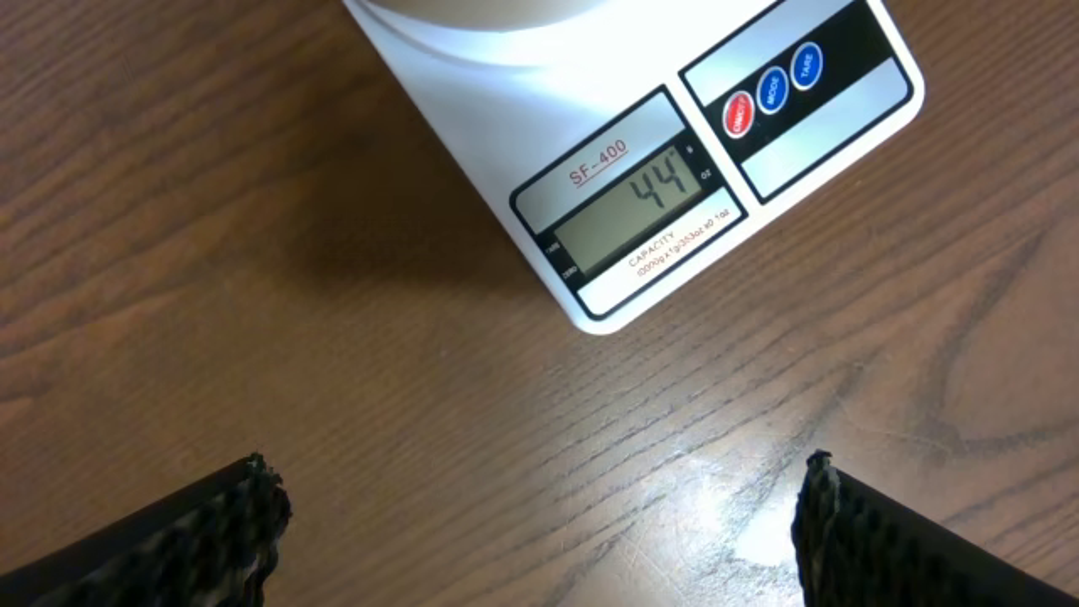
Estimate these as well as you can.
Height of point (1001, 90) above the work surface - 0.000 m
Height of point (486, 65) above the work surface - 0.026 m
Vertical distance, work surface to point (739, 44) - 0.022 m
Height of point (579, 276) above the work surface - 0.018 m
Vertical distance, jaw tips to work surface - 0.120 m
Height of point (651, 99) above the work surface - 0.022 m
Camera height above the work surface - 0.214 m
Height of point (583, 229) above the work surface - 0.019 m
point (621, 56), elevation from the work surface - 0.024 m
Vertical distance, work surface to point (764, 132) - 0.018 m
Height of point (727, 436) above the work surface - 0.000 m
